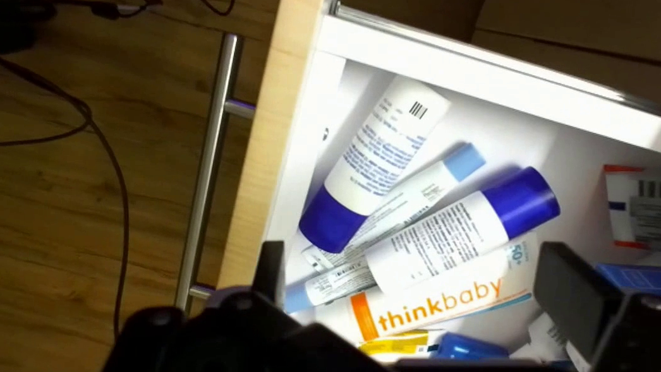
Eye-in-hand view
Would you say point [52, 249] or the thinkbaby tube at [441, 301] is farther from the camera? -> Point [52, 249], I'd say.
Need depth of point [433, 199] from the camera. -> 30.4 centimetres or so.
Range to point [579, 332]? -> The depth is 13.3 centimetres.
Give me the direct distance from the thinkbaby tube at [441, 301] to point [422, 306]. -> Roughly 1.3 centimetres in a straight line.
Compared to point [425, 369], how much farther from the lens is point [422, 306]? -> Close to 23.1 centimetres.
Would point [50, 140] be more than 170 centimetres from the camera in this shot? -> nope
